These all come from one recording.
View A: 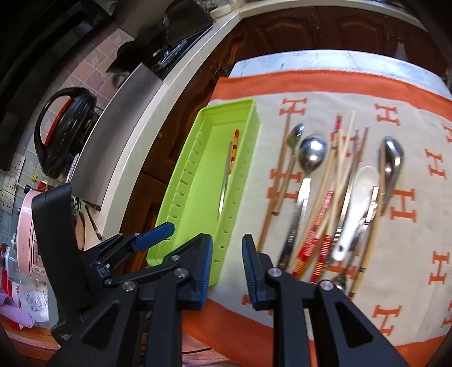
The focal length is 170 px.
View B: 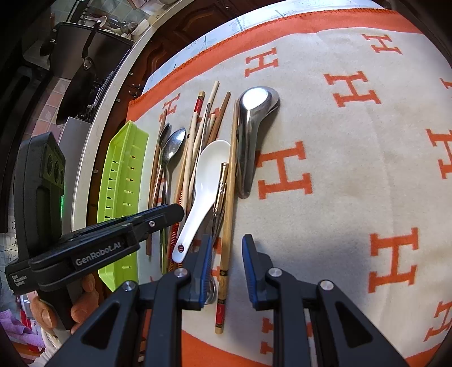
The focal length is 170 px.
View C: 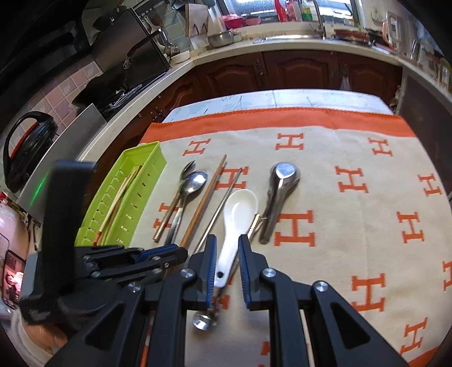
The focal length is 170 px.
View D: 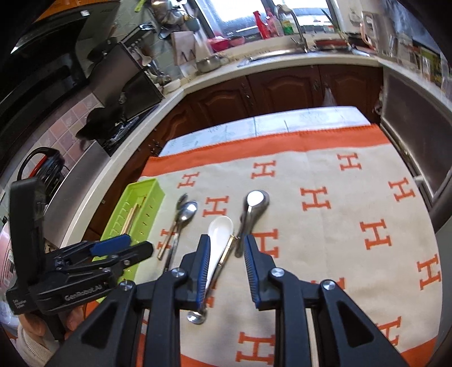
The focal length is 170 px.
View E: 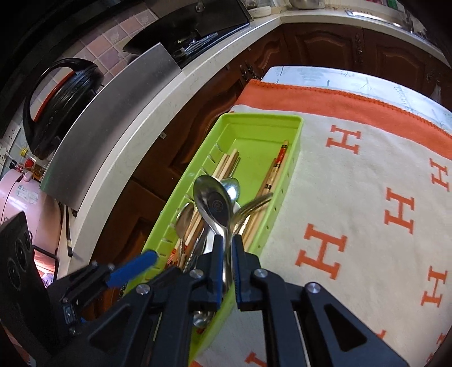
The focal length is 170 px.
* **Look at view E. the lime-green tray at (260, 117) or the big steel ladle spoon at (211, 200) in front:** The big steel ladle spoon.
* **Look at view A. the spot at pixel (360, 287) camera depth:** 133 mm.
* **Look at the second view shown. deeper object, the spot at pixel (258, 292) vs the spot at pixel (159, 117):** The spot at pixel (159, 117).
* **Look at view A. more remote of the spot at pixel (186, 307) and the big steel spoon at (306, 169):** The big steel spoon at (306, 169).
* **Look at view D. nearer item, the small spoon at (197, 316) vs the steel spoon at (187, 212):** The small spoon.
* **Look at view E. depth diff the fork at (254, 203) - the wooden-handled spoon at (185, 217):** -30 mm.
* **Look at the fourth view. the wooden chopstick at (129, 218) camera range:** 383 mm.
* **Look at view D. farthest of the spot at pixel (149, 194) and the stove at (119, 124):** The stove at (119, 124).
